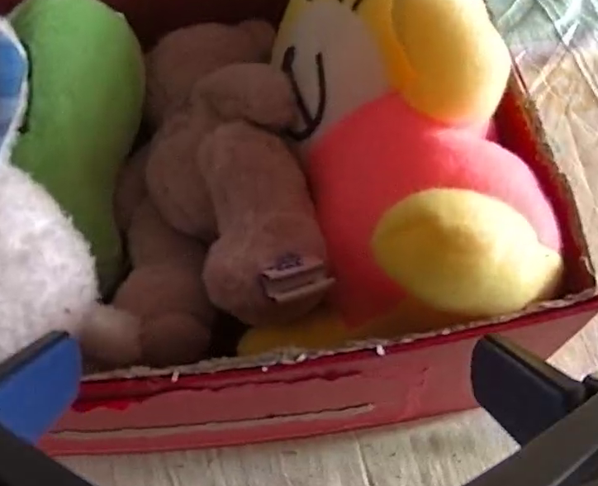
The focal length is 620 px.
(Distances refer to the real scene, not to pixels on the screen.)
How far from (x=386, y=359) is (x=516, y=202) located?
0.06 metres

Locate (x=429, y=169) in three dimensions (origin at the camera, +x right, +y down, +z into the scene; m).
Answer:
(0.040, -0.022, 0.184)

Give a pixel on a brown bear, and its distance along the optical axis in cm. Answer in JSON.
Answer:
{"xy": [222, 202], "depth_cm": 22.0}

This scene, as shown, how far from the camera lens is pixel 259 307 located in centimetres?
19.7

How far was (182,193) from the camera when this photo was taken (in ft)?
0.76

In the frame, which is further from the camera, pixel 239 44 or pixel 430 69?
pixel 239 44

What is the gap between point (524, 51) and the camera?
0.39m

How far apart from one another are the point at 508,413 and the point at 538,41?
341 millimetres

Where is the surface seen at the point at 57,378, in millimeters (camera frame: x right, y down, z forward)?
(-51, 30, 122)

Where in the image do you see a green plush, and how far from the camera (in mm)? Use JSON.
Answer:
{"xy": [81, 101], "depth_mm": 224}

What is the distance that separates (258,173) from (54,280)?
80 millimetres

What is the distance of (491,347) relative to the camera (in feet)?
0.42

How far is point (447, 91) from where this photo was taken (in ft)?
0.59

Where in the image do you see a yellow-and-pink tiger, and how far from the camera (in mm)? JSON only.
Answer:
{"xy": [412, 134], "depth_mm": 190}

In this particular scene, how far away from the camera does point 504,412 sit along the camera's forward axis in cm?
12.3

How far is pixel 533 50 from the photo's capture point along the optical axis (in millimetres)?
384

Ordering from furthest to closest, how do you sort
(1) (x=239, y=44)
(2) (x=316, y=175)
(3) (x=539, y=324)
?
(1) (x=239, y=44) → (2) (x=316, y=175) → (3) (x=539, y=324)

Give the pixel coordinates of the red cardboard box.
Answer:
(179,407)

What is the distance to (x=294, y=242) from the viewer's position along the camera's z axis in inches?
7.96

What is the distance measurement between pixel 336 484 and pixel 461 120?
174 millimetres

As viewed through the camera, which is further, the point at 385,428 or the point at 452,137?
the point at 385,428
